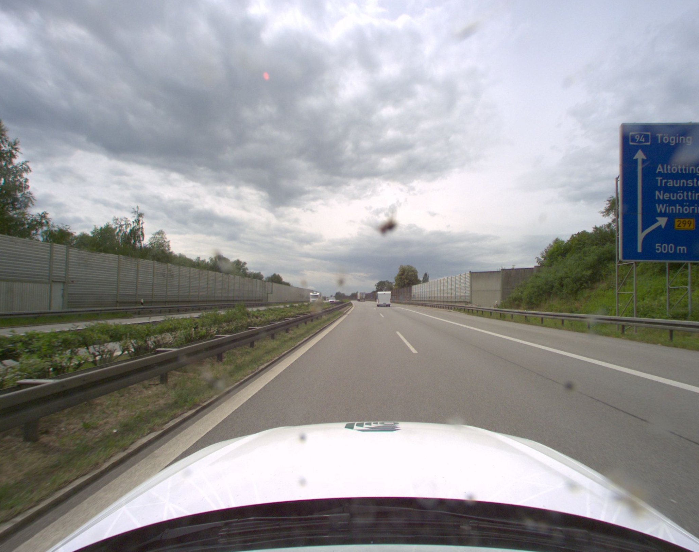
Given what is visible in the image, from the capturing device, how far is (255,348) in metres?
9.13

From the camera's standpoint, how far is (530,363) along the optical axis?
23.9ft

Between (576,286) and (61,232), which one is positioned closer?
(576,286)

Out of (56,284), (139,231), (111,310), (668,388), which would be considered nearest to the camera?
(668,388)

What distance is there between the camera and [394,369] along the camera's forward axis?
273 inches

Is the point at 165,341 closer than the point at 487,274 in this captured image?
Yes

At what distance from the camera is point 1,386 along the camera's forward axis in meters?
3.48

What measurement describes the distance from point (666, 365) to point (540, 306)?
20.6m

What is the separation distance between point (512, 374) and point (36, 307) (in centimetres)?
2492

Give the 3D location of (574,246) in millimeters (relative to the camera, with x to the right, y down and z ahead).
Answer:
(21464, -2702, 30320)

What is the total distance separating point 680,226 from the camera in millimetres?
13084

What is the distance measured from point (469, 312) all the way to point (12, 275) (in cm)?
3205

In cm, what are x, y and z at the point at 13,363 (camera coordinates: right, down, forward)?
(-362, 95, 374)

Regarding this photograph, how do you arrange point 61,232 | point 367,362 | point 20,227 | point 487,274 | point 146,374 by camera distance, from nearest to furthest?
1. point 146,374
2. point 367,362
3. point 20,227
4. point 487,274
5. point 61,232

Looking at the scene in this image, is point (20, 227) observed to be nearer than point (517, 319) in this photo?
No

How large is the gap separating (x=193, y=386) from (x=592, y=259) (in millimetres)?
27338

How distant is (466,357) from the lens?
8.15 metres

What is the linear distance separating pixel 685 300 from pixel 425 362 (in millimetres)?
14704

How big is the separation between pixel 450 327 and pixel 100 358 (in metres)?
15.0

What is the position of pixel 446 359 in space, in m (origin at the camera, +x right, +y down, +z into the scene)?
(2.46, 2.09, 8.04)

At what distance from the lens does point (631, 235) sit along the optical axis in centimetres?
1312

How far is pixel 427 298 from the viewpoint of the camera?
58.2m

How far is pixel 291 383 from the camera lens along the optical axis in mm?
6003
